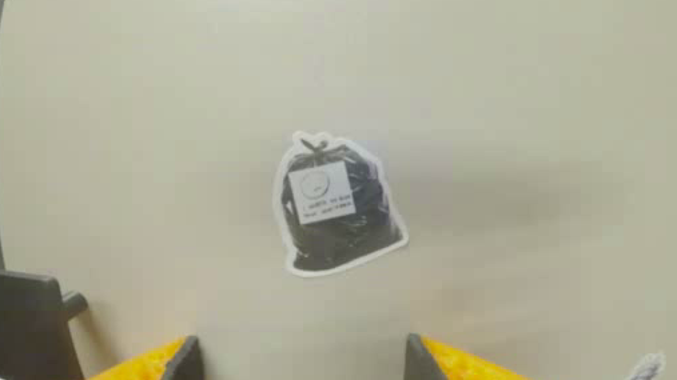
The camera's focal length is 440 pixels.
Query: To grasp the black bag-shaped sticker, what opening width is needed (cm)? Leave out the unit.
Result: 3.8
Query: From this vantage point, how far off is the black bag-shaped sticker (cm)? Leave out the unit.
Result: 14.7
